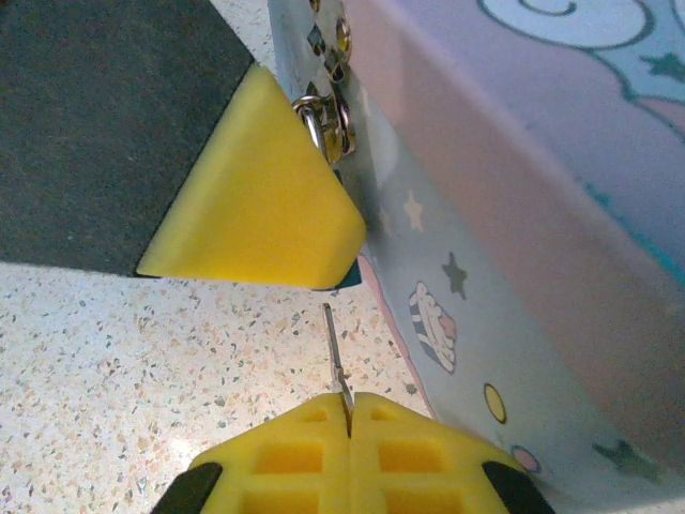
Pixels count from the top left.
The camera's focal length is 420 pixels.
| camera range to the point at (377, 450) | 68 millimeters. |
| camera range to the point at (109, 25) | 53 millimeters. |
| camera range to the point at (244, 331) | 166 millimeters. |
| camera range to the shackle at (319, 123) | 88 millimeters. |
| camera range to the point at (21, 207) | 53 millimeters. |
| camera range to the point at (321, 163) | 69 millimeters. |
